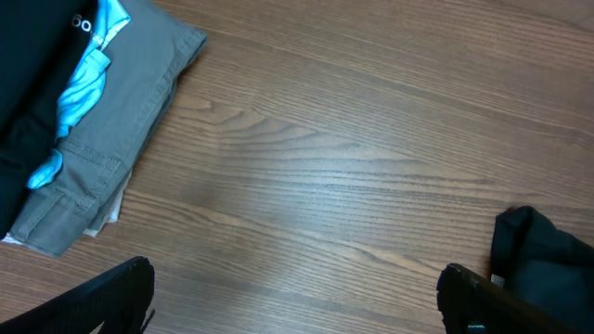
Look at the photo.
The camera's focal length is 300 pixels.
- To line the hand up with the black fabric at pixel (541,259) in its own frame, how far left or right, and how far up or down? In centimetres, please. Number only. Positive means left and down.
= [-28.9, 18.0]
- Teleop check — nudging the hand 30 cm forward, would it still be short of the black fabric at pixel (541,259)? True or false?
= False
